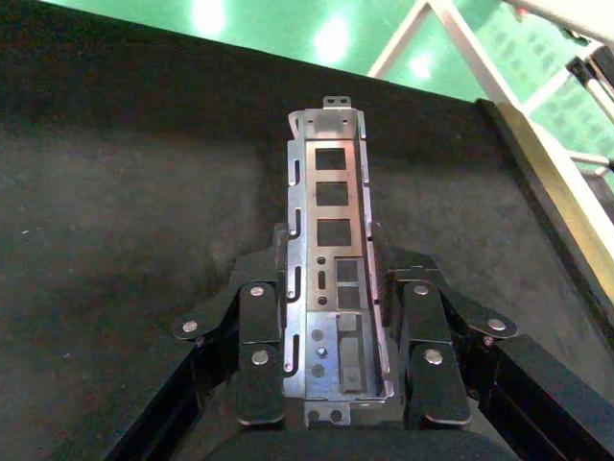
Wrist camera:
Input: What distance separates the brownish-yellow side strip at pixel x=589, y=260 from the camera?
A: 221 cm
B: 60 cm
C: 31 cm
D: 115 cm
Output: C
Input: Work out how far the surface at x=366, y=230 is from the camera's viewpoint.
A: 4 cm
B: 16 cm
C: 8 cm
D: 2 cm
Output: B
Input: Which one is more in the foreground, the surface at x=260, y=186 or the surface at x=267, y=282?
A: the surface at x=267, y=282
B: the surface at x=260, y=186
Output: A
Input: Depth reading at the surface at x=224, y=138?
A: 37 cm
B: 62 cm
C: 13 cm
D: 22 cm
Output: D
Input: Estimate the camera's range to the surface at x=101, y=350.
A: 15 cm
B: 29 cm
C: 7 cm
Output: A
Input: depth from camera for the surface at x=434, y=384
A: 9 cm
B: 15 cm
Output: A
